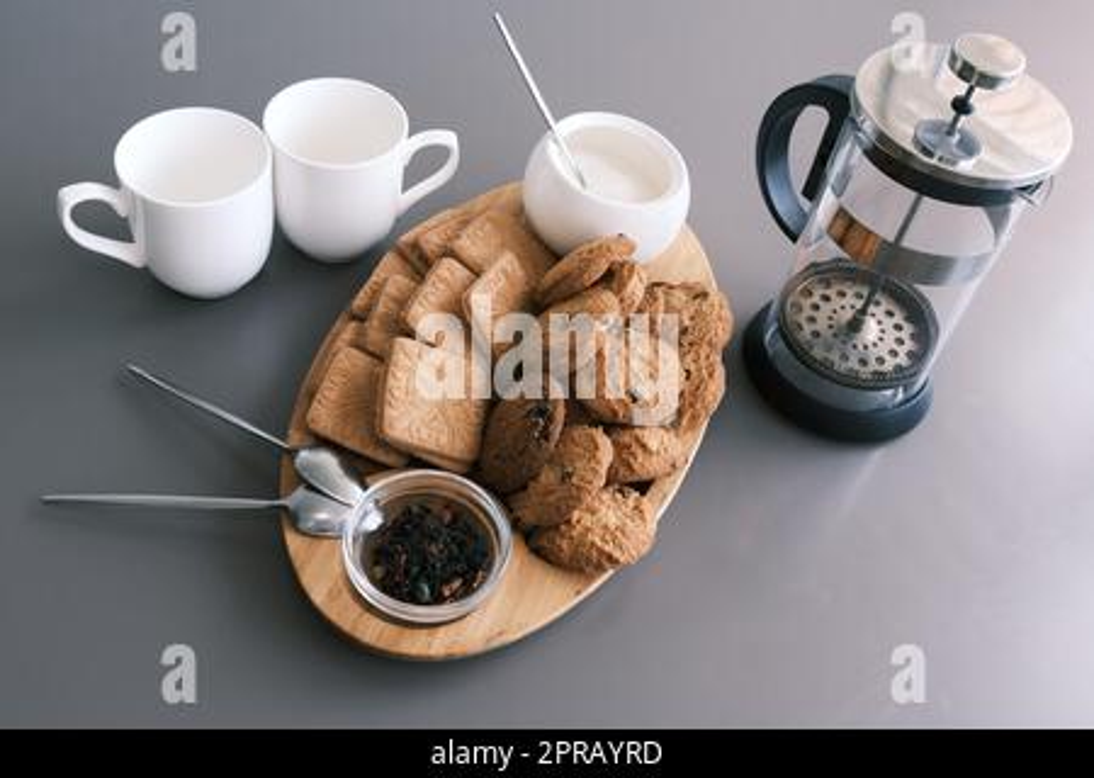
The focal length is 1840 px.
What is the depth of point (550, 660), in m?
0.787
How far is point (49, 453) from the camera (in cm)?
81.9
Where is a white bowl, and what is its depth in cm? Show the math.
Position in the image: (613, 185)
Edge pixels: (526, 181), (689, 190)
Size in the image = √((689 − 526)² + (190 − 181)²) = 163 px
Actual size ≈ 7.8 cm
Depth = focal length × actual size / size in the image = 1840 × 7.8 / 163 = 88.0 cm
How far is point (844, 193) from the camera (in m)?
0.858
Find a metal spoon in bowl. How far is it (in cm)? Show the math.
Position in the image: (295, 504)
Edge pixels: (42, 497), (348, 514)
Size in the image = √((348 − 42)² + (514 − 497)²) = 306 px
Actual size ≈ 13.0 cm
Depth = focal length × actual size / size in the image = 1840 × 13.0 / 306 = 78.2 cm
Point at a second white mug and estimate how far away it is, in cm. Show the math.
Position in the image: (346, 164)
Edge pixels: (339, 79), (351, 258)
Size in the image = √((351 − 339)² + (258 − 79)²) = 179 px
Actual size ≈ 8.7 cm
Depth = focal length × actual size / size in the image = 1840 × 8.7 / 179 = 89.4 cm
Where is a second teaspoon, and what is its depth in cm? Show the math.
Position in the image: (302, 455)
Edge pixels: (127, 365), (363, 492)
Size in the image = √((363 − 127)² + (492 − 365)²) = 268 px
Actual size ≈ 11.5 cm
Depth = focal length × actual size / size in the image = 1840 × 11.5 / 268 = 79.0 cm
